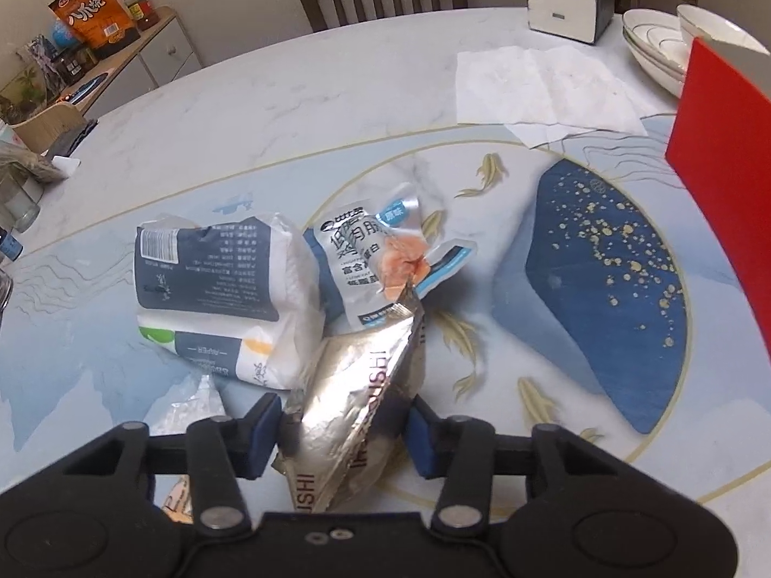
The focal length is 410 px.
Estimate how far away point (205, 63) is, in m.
1.058
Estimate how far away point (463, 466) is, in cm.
7.3
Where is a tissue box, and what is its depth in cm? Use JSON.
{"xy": [575, 10], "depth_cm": 30.5}
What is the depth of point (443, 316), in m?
0.212
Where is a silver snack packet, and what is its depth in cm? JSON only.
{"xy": [340, 429], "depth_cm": 12.0}
